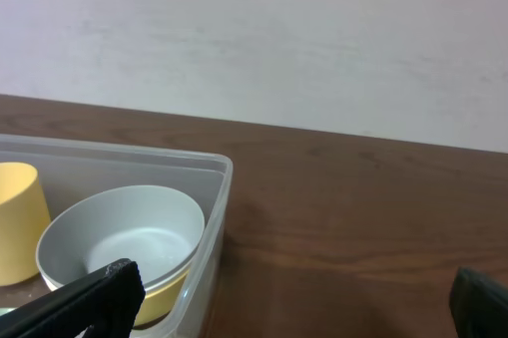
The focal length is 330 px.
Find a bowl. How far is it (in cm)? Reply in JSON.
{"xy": [136, 222], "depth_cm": 30.5}
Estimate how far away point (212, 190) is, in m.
0.30
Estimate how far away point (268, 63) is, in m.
0.54
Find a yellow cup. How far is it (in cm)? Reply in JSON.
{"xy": [11, 209], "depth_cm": 23.7}
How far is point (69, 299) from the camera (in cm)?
6.8
